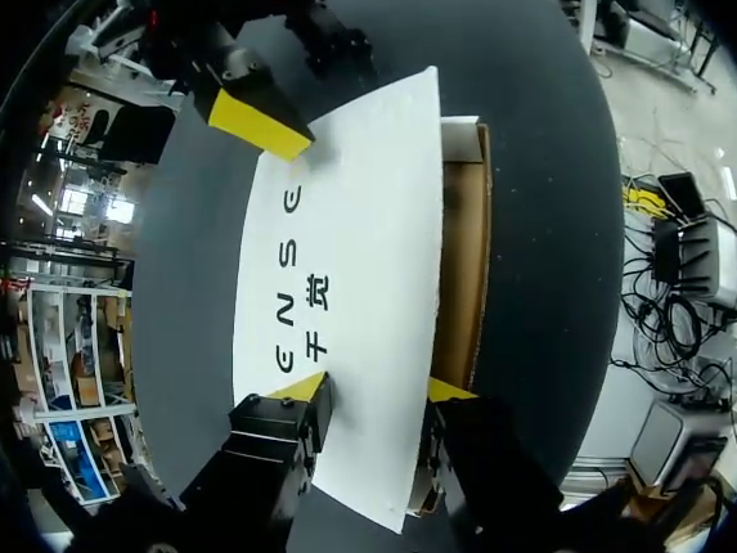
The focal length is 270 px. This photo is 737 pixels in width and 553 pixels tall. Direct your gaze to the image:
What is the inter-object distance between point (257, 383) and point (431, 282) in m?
0.124

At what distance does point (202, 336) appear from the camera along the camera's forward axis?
25.4 centimetres

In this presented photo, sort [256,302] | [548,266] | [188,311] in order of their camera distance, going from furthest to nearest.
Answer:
[188,311], [256,302], [548,266]

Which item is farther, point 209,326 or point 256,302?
point 209,326

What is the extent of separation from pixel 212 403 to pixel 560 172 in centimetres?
36.9

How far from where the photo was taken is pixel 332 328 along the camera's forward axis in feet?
0.377

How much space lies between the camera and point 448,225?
0.141 m

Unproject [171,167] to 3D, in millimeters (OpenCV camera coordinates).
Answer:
(-359, -200, 368)

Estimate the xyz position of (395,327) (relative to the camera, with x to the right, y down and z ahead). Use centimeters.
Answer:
(1.0, 1.8, 9.7)

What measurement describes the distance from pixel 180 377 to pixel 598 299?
0.433 metres

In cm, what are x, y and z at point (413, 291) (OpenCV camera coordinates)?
(1.6, 0.5, 9.4)

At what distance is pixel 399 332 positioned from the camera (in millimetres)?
96

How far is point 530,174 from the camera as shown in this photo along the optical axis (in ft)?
0.421

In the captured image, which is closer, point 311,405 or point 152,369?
point 311,405

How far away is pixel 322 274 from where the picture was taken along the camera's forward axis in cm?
12.1

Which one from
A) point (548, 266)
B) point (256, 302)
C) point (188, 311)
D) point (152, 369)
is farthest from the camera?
point (152, 369)

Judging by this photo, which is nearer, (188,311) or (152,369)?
(188,311)

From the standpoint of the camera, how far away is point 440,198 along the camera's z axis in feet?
0.294

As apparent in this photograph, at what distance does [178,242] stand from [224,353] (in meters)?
0.186

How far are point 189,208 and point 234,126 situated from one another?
294 mm

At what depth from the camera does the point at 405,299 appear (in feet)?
0.313

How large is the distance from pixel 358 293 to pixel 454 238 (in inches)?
2.56

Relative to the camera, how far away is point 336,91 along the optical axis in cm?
20.1
